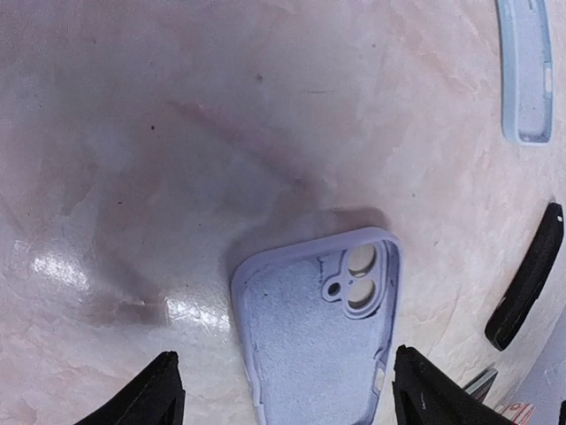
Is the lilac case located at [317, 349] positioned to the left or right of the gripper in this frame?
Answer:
right
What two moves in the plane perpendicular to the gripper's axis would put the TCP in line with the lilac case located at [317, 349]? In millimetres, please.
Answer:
right 15 millimetres, then down 34 millimetres
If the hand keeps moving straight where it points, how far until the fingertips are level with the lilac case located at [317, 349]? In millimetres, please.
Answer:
approximately 36 millimetres
